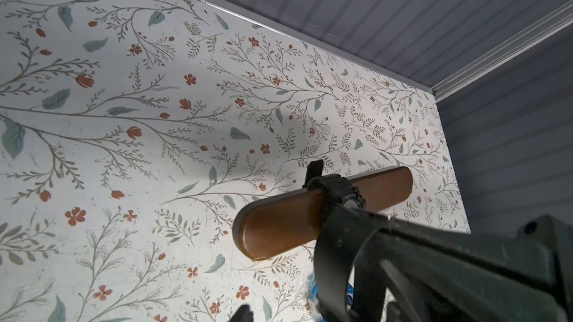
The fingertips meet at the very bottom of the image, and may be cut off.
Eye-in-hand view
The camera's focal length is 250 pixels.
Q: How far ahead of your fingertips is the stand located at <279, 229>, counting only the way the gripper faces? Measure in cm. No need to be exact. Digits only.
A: 10
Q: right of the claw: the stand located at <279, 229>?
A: no
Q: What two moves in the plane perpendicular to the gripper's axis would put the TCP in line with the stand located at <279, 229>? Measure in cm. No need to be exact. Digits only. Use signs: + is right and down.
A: (-3, 4)
